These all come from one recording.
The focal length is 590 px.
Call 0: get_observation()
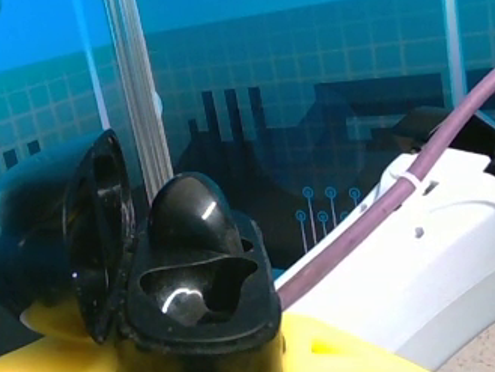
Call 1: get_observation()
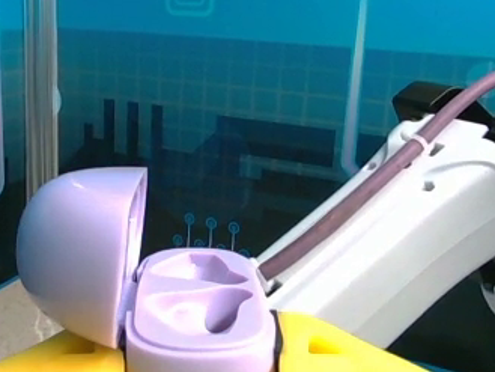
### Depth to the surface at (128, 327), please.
About 0.075 metres

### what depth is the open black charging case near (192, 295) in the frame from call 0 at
About 0.076 metres

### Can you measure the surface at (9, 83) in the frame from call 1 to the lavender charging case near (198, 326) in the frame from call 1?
About 0.897 metres

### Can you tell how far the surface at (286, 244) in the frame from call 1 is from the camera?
About 0.253 metres

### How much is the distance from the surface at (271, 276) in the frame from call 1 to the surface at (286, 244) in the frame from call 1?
About 0.016 metres

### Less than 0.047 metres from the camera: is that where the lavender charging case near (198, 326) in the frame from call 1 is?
No

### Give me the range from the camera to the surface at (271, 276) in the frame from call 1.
About 0.244 metres

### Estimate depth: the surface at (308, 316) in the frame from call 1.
About 0.089 metres

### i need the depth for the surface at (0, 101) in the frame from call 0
About 0.762 metres

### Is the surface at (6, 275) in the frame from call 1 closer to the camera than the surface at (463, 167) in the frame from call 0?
No

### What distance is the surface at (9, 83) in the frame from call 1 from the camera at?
About 0.877 metres

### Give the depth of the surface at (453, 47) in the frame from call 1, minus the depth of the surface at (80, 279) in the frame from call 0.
0.645 metres

